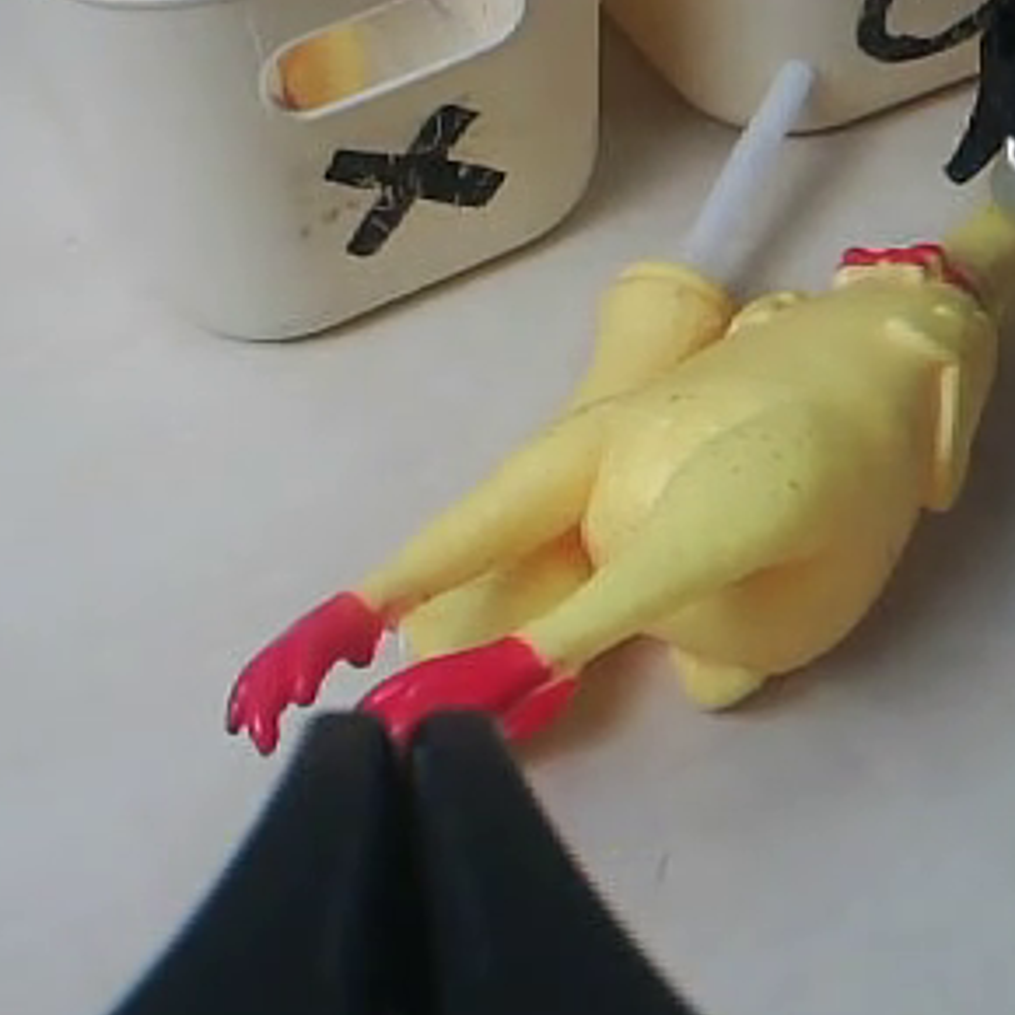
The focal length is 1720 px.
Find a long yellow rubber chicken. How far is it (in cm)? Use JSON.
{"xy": [736, 470], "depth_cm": 38.9}
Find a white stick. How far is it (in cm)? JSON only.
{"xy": [722, 243], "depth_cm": 52.3}
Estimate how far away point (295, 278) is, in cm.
52.5
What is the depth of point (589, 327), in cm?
54.1
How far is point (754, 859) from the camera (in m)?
0.416
